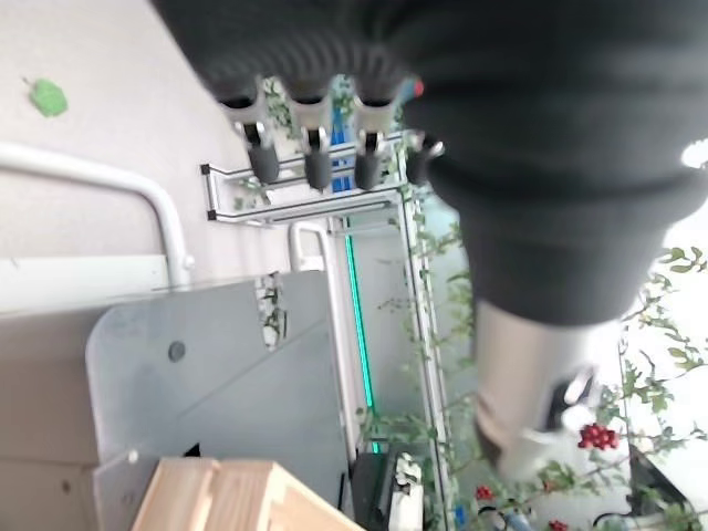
Find the depth of the surface at (14, 245).
56 cm
Find the depth of the surface at (591, 316).
7 cm
Find the depth of the surface at (85, 383).
28 cm
Find the depth of the surface at (180, 308).
38 cm
Find the depth of the surface at (434, 115).
6 cm
Find the depth of the surface at (200, 226).
101 cm
